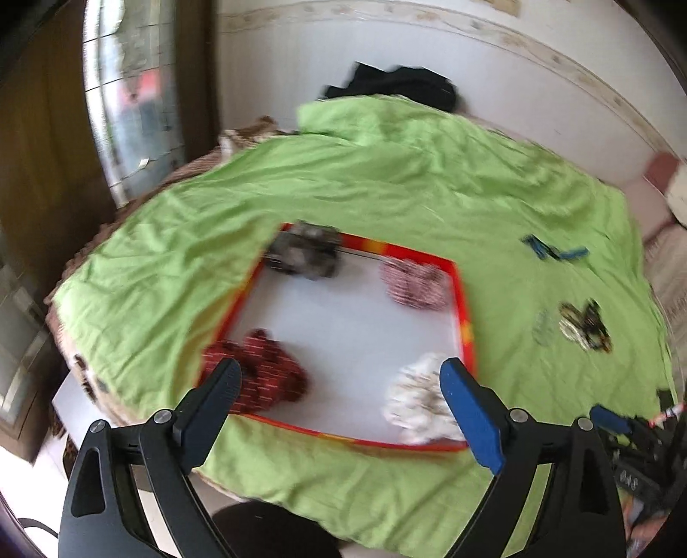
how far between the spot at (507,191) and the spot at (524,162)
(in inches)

around 3.9 in

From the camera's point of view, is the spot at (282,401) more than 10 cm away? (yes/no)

yes

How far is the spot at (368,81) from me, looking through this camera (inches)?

around 24.2 in

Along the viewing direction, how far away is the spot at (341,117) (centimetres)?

around 61.2 cm

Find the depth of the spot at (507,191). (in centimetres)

around 53.9 cm

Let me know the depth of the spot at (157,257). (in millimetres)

around 325 mm

